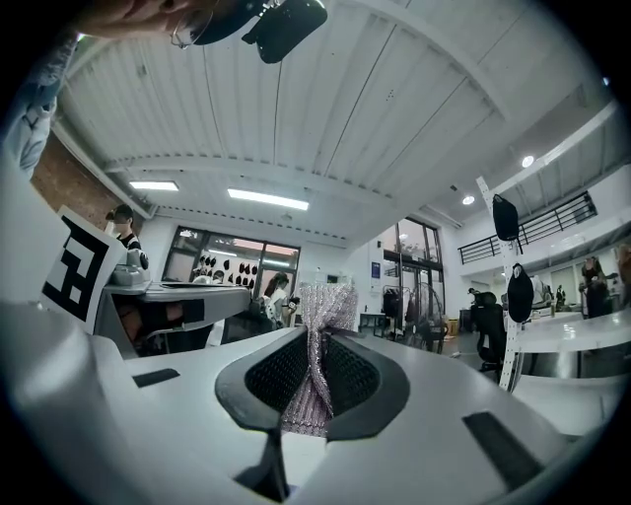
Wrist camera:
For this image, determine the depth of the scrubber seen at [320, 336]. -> The scrubber seen at [320, 336] appears at a camera distance of 0.10 metres.
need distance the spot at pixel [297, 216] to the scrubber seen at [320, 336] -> The vector from the spot at pixel [297, 216] to the scrubber seen at [320, 336] has a length of 3.19 metres.
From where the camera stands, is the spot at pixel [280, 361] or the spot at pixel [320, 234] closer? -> Looking at the spot at pixel [280, 361] and the spot at pixel [320, 234], what sits nearer the lens is the spot at pixel [280, 361].
